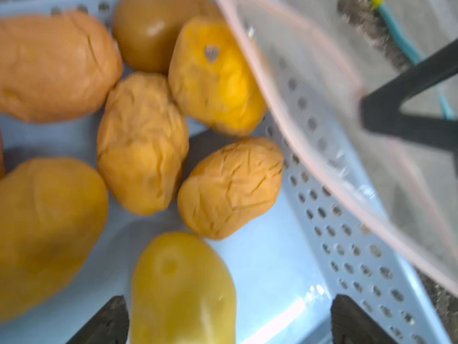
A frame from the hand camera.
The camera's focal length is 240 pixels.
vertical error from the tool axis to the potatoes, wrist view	77 mm up
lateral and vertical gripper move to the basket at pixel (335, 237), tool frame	80 mm to the right, then 34 mm down
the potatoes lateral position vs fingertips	106 mm to the left
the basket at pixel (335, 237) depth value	181 mm
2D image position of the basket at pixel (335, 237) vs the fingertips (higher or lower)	higher
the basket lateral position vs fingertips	80 mm to the right
